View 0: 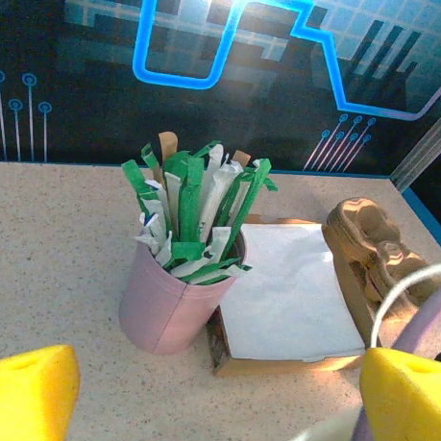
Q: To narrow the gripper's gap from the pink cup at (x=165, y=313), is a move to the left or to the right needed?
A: left
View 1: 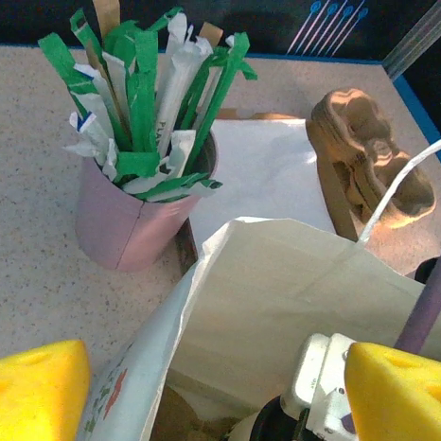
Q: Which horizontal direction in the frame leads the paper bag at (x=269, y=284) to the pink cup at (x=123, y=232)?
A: left
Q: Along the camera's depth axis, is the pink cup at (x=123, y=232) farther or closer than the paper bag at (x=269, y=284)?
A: farther
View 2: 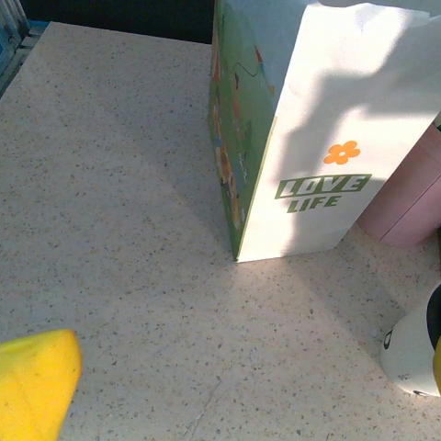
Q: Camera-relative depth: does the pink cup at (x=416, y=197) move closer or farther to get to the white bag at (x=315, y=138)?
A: closer
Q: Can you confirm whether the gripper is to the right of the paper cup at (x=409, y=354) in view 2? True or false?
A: False.
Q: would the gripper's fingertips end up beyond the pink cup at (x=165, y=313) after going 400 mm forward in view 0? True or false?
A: True.
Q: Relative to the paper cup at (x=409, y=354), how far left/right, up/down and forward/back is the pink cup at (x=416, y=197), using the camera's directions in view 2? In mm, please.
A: right by 30; up by 125; forward by 54
